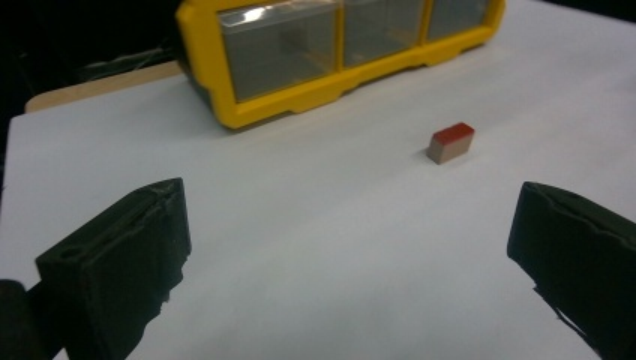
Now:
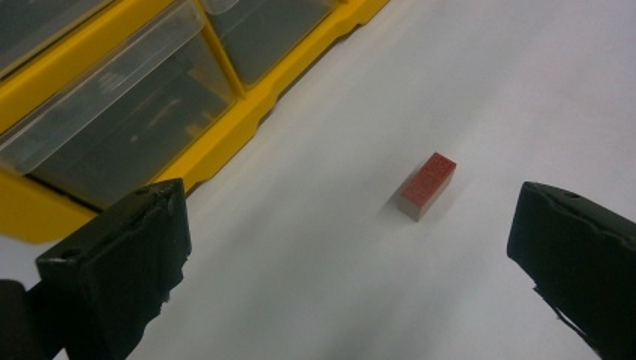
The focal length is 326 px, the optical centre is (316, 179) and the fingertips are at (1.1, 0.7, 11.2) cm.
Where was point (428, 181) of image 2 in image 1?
[453, 132]
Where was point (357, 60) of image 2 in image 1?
[418, 82]
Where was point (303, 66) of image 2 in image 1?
[381, 72]
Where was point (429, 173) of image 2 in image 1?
[455, 130]
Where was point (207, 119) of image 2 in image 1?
[308, 75]
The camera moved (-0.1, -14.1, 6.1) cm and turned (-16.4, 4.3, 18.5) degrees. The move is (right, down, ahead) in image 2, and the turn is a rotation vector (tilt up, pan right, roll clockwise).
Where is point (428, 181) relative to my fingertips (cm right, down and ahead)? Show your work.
Same point in image 1: (453, 132)
Lens distortion: small
Without the rotation = (453, 132) rotated by (16.4, -4.3, -18.5) degrees = (399, -8)
Parallax in y = -8 − 181 = -189 px
Pixels from centre = -8 − 179 = -187 px
Depth = (focal length × move down − pixels from centre × move ahead) / parallax = (326 × (-14.1) − (-187) × 6.1) / (-189) = (-4596.6 − (-1140.7)) / (-189) = -3455.9 / (-189) = 18.3 cm
Right of the camera = (x − centre x) × depth / focal length = (428 − 316) × 18.3 / 326 = 6.3 cm
Down from the camera = (y − centre y) × depth / focal length = (181 − 179) × 18.3 / 326 = 0.1 cm
Offset = (right, down, depth) − fingertips = (6.3, 0.1, 18.3) − (1.1, 0.7, 11.2) = (5.2, -0.6, 7.1) cm
Would closing now pinch that exact spot? no
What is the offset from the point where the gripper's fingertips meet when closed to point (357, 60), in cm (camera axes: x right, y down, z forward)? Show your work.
Same point in image 1: (418, 82)
Lens distortion: small
Without the rotation = (418, 82) rotated by (16.4, -4.3, -18.5) degrees = (349, -57)
Parallax in y = -57 − 60 = -117 px
Pixels from centre = -57 − 179 = -236 px
Depth = (focal length × move down − pixels from centre × move ahead) / parallax = (326 × (-14.1) − (-236) × 6.1) / (-117) = (-4596.6 − (-1439.6)) / (-117) = -3157 / (-117) = 27.0 cm
Right of the camera = (x − centre x) × depth / focal length = (357 − 316) × 27.0 / 326 = 3.4 cm
Down from the camera = (y − centre y) × depth / focal length = (60 − 179) × 27.0 / 326 = -9.9 cm
Offset = (right, down, depth) − fingertips = (3.4, -9.9, 27.0) − (1.1, 0.7, 11.2) = (2.3, -10.6, 15.8) cm
Would closing now pinch that exact spot? no
